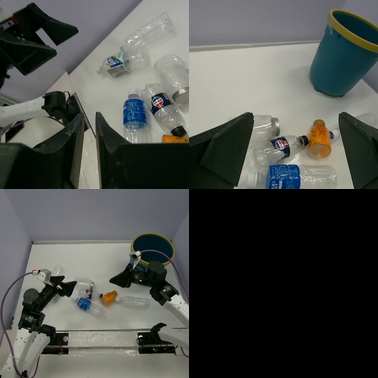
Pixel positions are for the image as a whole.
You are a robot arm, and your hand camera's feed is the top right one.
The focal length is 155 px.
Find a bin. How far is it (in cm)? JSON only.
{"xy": [344, 63], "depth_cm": 51.3}
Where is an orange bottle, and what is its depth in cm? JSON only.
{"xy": [319, 138], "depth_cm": 41.8}
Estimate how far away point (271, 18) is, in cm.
68.9
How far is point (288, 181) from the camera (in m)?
0.328
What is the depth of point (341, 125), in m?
0.139
